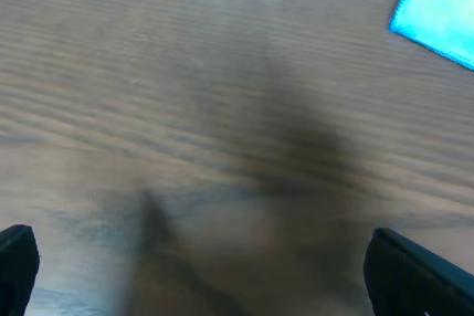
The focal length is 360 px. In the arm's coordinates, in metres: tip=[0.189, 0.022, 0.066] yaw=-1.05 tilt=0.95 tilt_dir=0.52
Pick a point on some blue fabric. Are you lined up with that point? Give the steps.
Blue fabric: at (473, 7)
Where the gripper would land, going straight down: (191, 272)
Offset right in the picture ≈ 0.188 m
Offset up in the picture ≈ 0.167 m
Picture right, in the arm's axes = (cos(yaw), sin(yaw)) = (cos(-1.05), sin(-1.05)) = (0.498, -0.867)
Picture up, in the arm's axes = (-sin(yaw), cos(yaw)) = (0.867, 0.498)
Move = offset right × picture right + offset up × picture up = 0.188 × (0.498, -0.867) + 0.167 × (0.867, 0.498) = (0.238, -0.080) m
New position = tip + move = (0.189, 0.022) + (0.238, -0.080) = (0.427, -0.058) m
Distance to move = √(0.238² + (-0.080)²) = 0.251 m
Lined up (within 0.02 m)? 0.251 ≥ 0.02, so no
